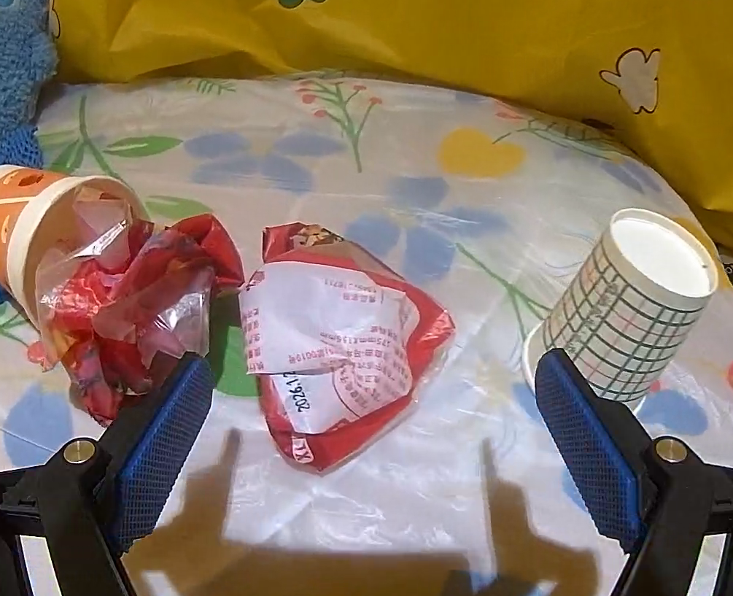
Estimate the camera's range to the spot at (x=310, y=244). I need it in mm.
I'd say 171 mm.
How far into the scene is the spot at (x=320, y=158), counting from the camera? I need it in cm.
I'd say 29.6 cm.
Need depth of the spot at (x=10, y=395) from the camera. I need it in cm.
Around 14.6 cm.
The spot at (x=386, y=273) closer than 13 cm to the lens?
no
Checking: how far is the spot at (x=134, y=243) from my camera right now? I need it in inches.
Approximately 5.1 in.
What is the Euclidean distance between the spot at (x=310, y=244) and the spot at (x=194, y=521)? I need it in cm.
Estimated: 11.1 cm.
